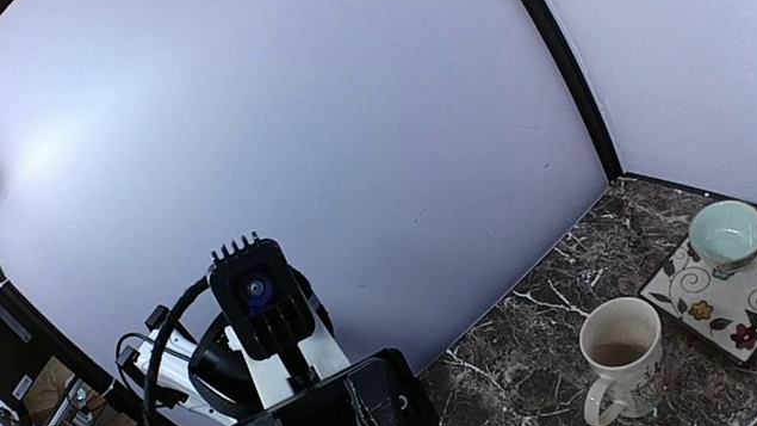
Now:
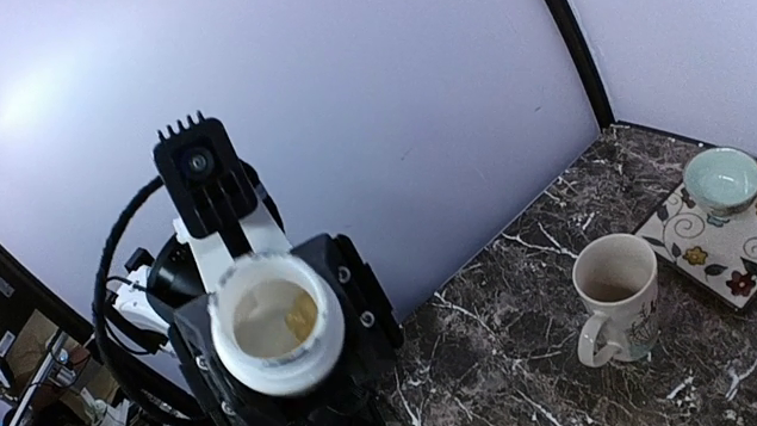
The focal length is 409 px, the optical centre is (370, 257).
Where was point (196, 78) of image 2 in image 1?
[214, 141]
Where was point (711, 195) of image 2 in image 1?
[716, 249]
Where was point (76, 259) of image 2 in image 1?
[96, 312]
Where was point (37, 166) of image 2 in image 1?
[59, 221]
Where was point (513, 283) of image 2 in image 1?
[523, 341]
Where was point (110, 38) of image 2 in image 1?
[130, 99]
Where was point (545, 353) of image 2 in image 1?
[554, 411]
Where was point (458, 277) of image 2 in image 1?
[470, 334]
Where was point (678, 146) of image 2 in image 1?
[685, 197]
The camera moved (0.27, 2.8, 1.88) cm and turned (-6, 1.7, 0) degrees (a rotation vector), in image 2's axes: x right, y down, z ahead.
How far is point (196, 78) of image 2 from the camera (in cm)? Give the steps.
Same point in image 1: (214, 141)
Lens distortion: too large to triangulate
Depth by eye ≈ 49.6 cm
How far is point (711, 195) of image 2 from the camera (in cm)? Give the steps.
Same point in image 1: (716, 249)
Lens distortion: too large to triangulate
Depth by eye ≈ 42.3 cm
